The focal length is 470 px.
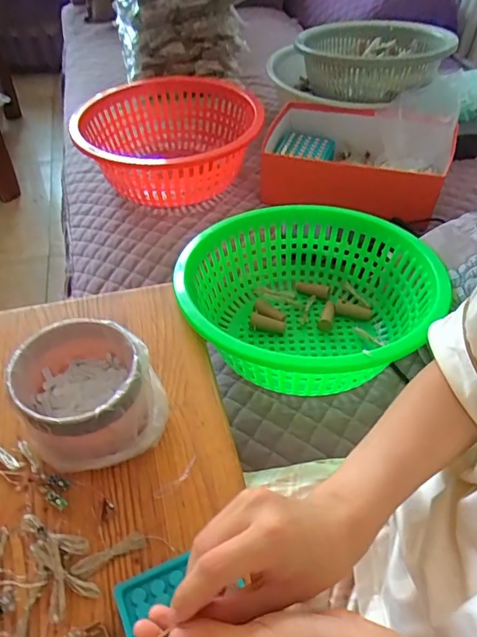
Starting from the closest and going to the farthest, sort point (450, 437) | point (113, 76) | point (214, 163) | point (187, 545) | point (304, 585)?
point (304, 585) → point (450, 437) → point (187, 545) → point (214, 163) → point (113, 76)

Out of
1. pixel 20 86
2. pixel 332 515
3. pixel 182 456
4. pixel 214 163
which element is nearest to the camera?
pixel 332 515

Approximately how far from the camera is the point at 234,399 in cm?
59.1

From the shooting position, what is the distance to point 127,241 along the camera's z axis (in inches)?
31.47

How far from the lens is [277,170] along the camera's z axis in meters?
0.804

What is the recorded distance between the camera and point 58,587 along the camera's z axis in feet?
1.148

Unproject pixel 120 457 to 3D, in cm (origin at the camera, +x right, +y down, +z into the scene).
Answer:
(-11.1, 13.1, 42.6)

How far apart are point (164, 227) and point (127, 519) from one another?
0.532m

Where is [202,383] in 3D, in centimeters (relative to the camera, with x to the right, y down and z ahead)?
(-4.0, 7.3, 51.3)

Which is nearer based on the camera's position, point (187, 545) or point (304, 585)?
point (304, 585)

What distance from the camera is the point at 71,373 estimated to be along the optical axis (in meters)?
0.476

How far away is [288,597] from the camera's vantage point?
25.1 cm

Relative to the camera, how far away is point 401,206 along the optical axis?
0.791 meters

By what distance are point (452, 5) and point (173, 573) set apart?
1742 mm

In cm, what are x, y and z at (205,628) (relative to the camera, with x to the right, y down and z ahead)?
(-1.7, 16.0, 22.6)

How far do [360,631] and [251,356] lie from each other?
292 mm

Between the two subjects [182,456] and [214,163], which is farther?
[214,163]

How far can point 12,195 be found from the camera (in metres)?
1.637

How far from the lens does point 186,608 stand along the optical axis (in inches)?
9.00

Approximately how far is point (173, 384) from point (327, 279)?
34.4 centimetres

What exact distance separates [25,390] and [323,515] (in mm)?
310

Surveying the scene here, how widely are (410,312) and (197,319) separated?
28.2 centimetres

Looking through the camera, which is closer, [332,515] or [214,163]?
[332,515]
